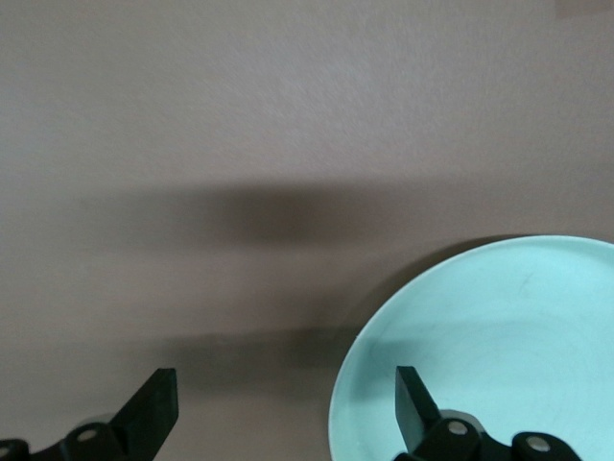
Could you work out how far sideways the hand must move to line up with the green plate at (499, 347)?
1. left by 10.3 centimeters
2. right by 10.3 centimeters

2

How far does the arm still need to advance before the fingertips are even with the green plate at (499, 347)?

1.7 centimeters

